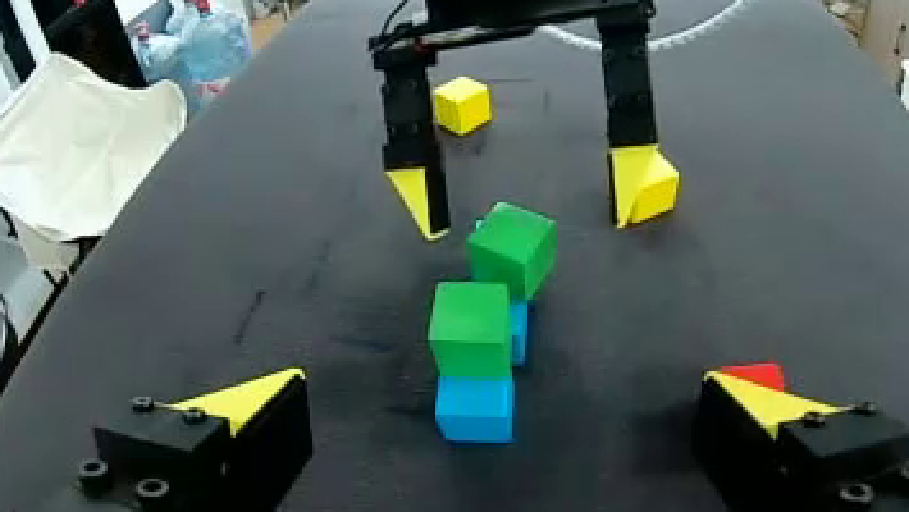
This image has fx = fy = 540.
the green cube near (472, 311) real width (inches): 1.3
distance between the green cube near (472, 311) and the yellow cube near (462, 101) (inches): 8.3
the blue cube near (472, 408) depth (inches): 8.3
the green cube near (472, 311)/the yellow cube near (462, 101) closer to camera: green cube
